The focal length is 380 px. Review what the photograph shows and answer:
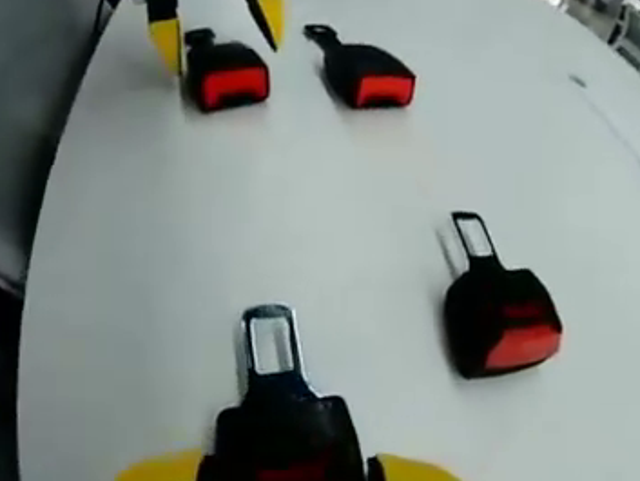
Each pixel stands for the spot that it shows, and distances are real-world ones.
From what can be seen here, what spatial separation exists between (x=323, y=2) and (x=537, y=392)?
1.544 feet

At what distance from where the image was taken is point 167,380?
142 mm

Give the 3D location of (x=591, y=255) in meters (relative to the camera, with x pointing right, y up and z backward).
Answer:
(0.195, -0.003, -0.224)

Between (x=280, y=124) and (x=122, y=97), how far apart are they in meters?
0.131

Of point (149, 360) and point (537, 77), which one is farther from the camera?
point (537, 77)

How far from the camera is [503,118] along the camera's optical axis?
303 mm

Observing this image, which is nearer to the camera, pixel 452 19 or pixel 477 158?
pixel 477 158

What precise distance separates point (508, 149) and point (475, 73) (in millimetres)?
130

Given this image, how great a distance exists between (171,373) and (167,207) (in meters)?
0.092

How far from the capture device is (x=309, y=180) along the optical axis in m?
0.219

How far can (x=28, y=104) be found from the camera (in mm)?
225

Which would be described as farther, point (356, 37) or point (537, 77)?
point (537, 77)

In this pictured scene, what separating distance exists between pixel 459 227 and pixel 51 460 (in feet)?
0.757

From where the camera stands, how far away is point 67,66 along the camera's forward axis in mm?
294

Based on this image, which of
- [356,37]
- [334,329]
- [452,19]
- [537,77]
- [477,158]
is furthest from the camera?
[452,19]

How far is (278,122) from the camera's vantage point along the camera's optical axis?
249 millimetres

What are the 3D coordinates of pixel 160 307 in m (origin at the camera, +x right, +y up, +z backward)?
(-0.072, -0.030, -0.161)

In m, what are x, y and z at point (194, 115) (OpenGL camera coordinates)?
(-0.084, 0.089, -0.247)

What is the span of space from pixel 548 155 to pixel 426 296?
8.14 inches

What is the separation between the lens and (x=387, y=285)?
184mm

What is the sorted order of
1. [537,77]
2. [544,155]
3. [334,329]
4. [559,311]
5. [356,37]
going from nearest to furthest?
[334,329], [559,311], [544,155], [356,37], [537,77]

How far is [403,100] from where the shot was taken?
268 millimetres

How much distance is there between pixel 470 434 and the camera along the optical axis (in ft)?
0.476
